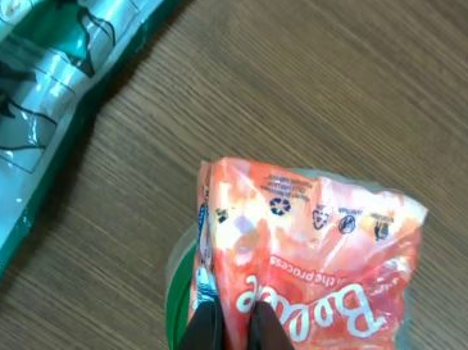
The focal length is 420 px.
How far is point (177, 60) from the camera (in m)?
0.202
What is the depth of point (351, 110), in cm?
21.7
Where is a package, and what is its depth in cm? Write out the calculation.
Position in the image: (309, 246)
Opposite edges: (193, 270), (404, 310)
Size in pixels = √((404 - 193)² + (310 - 270)²) = 215 px
Actual size ≈ 5.0 cm
Distance = focal length · actual size / size in pixels = 420 · 5.0 / 215 = 9.8 cm
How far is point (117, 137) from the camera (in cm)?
19.4
